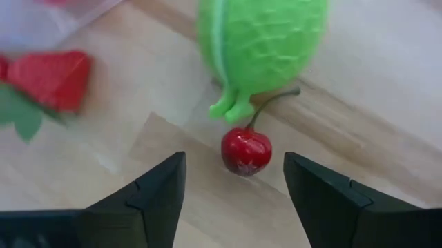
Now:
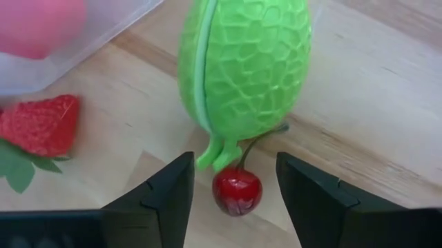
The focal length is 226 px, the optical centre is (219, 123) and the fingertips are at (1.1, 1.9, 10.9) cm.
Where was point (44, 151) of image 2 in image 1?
[53, 101]
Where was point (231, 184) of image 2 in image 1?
[241, 142]
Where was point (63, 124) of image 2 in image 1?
[73, 77]
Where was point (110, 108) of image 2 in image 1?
[122, 69]
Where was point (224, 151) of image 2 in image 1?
[237, 105]
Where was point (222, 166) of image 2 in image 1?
[235, 118]
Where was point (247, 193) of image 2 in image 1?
[256, 155]
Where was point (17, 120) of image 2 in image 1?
[27, 70]
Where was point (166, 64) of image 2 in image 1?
[182, 25]
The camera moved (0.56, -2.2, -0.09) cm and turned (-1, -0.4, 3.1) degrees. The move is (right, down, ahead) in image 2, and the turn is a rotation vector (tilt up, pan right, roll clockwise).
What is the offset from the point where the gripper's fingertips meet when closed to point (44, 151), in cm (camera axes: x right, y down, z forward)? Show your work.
Same point in image 1: (53, 101)
Lens distortion: small
With the camera's turn undone = (53, 101) rotated by (1, 0.4, -3.1) degrees = (54, 106)
Parallax in y = 106 - 151 = -45 px
Pixels from centre = 106 - 123 = -17 px
Depth = (focal length · move down - pixels from centre · move ahead) / parallax = (226 · (-2.2) - (-17) · (-0.09)) / (-45) = (-497.2 - 1.53) / (-45) = -498.73 / (-45) = 11.1 cm
Right of the camera = (x - centre x) · depth / focal length = (44 - 219) · 11.1 / 226 = -8.6 cm
Down from the camera = (y - centre y) · depth / focal length = (151 - 123) · 11.1 / 226 = 1.4 cm
From the fingertips = (right, down, depth) - fingertips = (-8.6, 1.4, 11.1) - (1.1, 1.9, 10.9) = (-9.7, -0.5, 0.2) cm
Between the fingers? no
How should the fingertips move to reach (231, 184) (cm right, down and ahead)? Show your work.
Same point in image 1: (241, 142)
Lens distortion: small
With the camera's turn undone = (241, 142) rotated by (1, 0.4, -3.1) degrees = (243, 137)
Parallax in y = 137 - 184 = -47 px
Pixels from centre = 137 - 123 = 14 px
Depth = (focal length · move down - pixels from centre · move ahead) / parallax = (226 · (-2.2) - 14 · (-0.09)) / (-47) = (-497.2 - (-1.26)) / (-47) = -495.94 / (-47) = 10.6 cm
Right of the camera = (x - centre x) · depth / focal length = (231 - 219) · 10.6 / 226 = 0.6 cm
Down from the camera = (y - centre y) · depth / focal length = (184 - 123) · 10.6 / 226 = 2.9 cm
From the fingertips = (right, down, depth) - fingertips = (0.6, 2.9, 10.6) - (1.1, 1.9, 10.9) = (-0.5, 1.0, -0.3) cm
Between the fingers? yes
